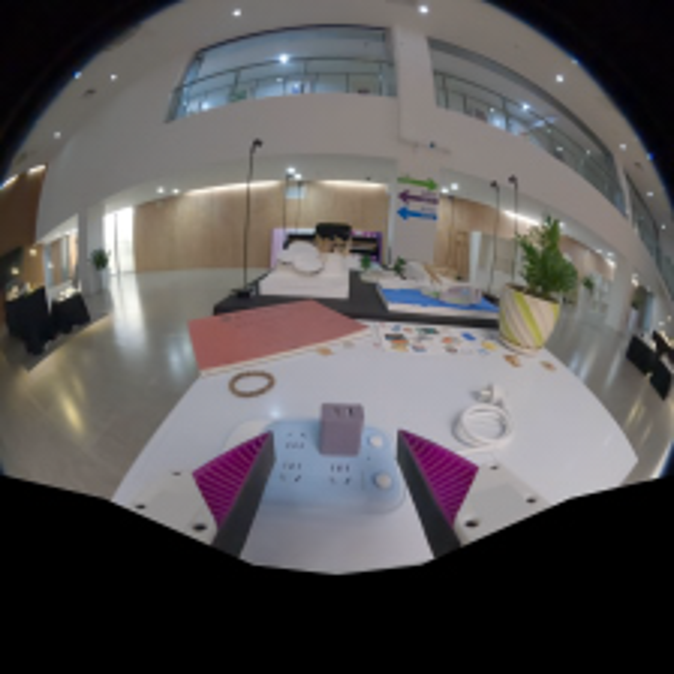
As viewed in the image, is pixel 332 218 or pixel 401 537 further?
pixel 332 218

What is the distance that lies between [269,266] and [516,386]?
18.747 ft

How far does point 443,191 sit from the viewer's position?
4489 mm

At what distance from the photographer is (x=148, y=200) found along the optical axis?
15.579ft

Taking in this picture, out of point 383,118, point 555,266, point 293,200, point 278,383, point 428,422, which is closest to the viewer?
point 428,422

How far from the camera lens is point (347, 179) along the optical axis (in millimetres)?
4477

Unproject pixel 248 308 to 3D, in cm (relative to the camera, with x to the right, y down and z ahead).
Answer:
(-29.3, -9.1, 83.1)

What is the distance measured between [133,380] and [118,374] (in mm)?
252

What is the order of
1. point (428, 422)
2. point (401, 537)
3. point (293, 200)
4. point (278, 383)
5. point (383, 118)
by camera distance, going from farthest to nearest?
1. point (293, 200)
2. point (383, 118)
3. point (278, 383)
4. point (428, 422)
5. point (401, 537)

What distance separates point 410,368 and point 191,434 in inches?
15.03

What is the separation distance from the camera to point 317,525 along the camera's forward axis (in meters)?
0.191

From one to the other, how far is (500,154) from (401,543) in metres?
4.601

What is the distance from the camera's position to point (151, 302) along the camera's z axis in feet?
11.321

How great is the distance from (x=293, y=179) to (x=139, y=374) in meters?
4.627

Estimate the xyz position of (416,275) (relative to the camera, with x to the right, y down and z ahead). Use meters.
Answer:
(0.430, -0.329, 1.357)

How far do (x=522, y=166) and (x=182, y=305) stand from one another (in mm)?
5726

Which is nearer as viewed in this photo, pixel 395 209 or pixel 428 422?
pixel 428 422

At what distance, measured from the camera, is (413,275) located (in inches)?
54.86

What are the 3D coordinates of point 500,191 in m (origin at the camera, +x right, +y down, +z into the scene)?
(2.767, -2.451, 3.272)

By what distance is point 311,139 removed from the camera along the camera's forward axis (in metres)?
2.860

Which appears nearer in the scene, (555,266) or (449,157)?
(555,266)

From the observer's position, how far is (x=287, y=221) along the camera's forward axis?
519.2 centimetres

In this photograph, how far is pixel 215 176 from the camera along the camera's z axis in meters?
3.855
